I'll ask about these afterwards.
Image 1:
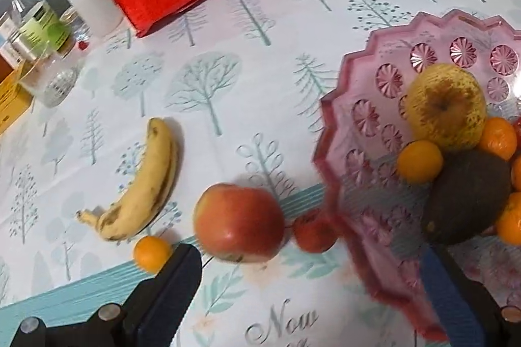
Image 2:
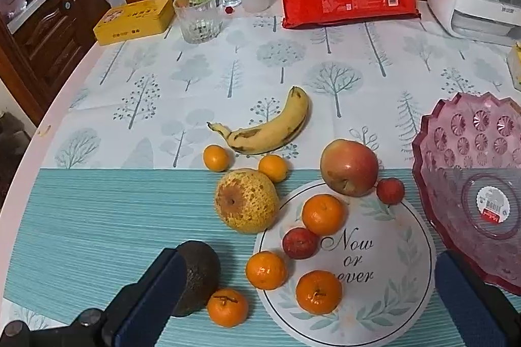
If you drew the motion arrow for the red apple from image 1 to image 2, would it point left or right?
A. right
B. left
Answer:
A
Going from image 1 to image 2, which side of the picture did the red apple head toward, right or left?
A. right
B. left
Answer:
A
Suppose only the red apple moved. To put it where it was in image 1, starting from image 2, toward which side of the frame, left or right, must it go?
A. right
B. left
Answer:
B
